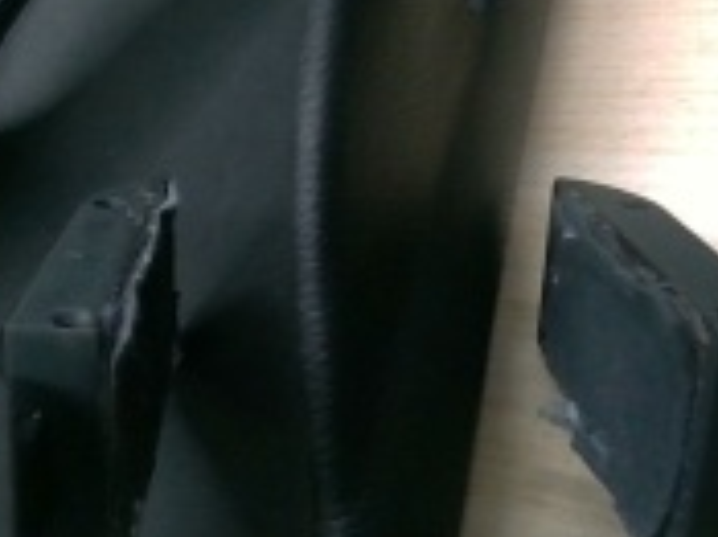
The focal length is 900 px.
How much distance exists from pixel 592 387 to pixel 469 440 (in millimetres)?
21

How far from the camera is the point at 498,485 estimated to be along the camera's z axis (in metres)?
0.109

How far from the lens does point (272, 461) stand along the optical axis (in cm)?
9.3

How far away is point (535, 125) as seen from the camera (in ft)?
0.427

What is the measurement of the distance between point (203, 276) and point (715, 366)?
63mm

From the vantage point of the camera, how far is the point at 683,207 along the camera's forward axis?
0.116 m

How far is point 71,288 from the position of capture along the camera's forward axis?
0.073m

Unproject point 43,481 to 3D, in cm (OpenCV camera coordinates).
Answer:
(-2.4, 1.6, 6.6)

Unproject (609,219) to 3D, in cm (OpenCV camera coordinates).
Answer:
(2.3, -0.5, 8.5)

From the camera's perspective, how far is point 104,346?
0.068 metres

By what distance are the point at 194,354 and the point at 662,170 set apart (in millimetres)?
65

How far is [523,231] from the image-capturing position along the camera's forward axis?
0.399ft

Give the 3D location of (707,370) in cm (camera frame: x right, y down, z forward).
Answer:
(2.5, 0.7, 6.8)

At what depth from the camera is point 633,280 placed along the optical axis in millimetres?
77

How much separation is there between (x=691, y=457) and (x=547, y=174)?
6.1cm

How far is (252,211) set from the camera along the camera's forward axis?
11.4 centimetres

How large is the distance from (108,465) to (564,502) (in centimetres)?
5.7
